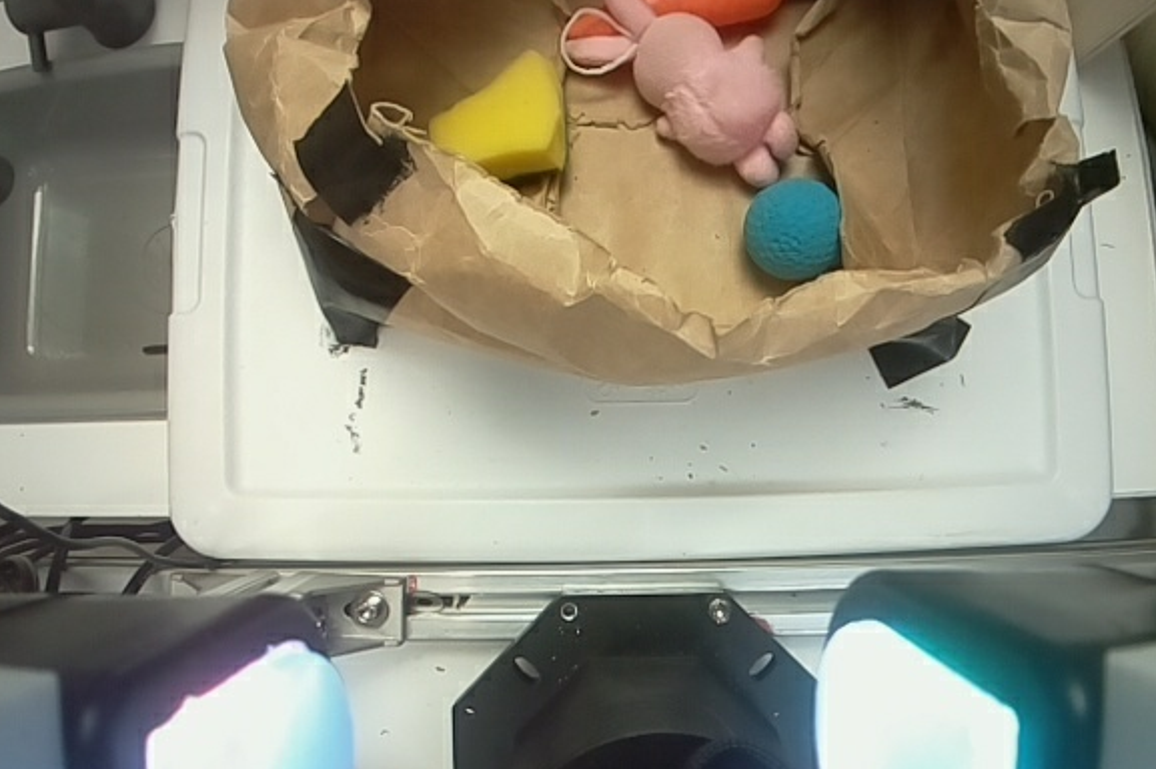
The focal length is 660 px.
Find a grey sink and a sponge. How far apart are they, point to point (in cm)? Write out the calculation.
Grey sink: pixel (57, 253), depth ≈ 31.8 cm
Sponge: pixel (501, 119), depth ≈ 24.8 cm
Offset in the image plane ≈ 23.5 cm
Depth offset = 31.8 − 24.8 = 7.0 cm
Straight-line distance = √(offset in the image plane² + depth offset²) = √(23.5² + 7.0²) = 24.5 cm
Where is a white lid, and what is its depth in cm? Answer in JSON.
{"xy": [628, 463], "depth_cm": 27.0}
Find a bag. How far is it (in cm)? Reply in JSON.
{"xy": [608, 303], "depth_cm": 15.7}
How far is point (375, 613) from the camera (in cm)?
26.3
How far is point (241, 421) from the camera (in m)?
0.27
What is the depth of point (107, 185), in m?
0.33
